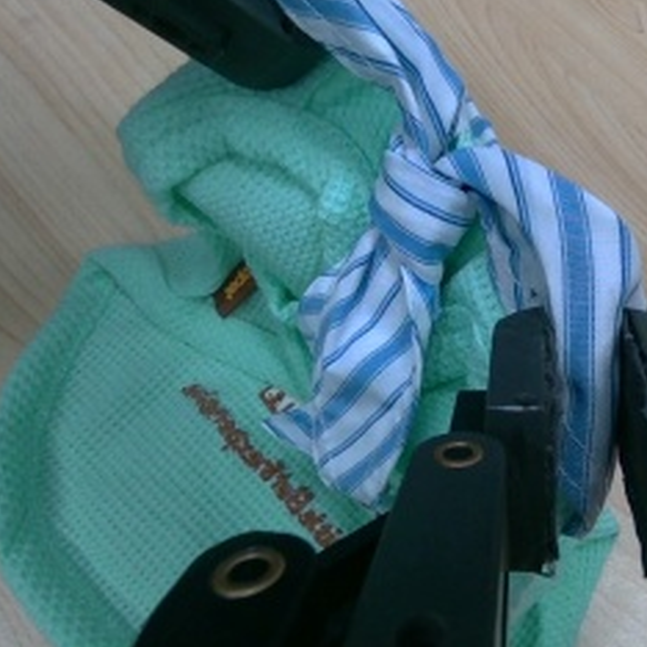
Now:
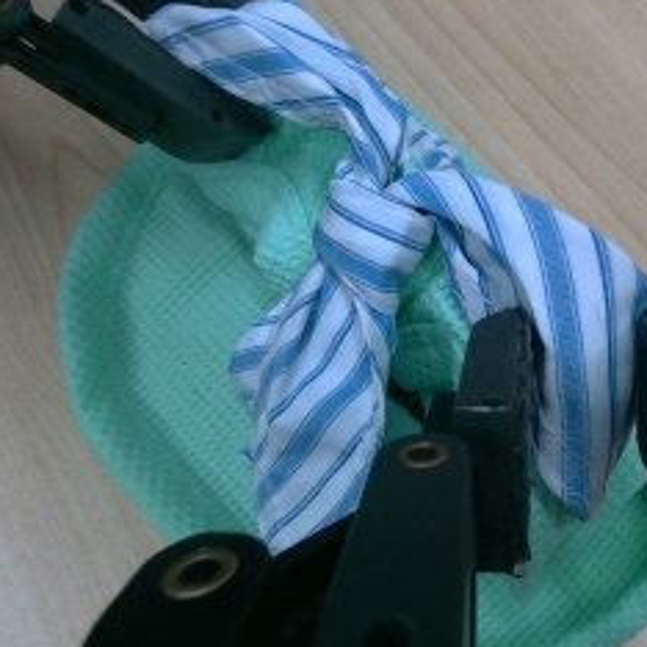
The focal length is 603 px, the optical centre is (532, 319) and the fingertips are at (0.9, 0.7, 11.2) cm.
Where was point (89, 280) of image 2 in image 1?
[16, 427]
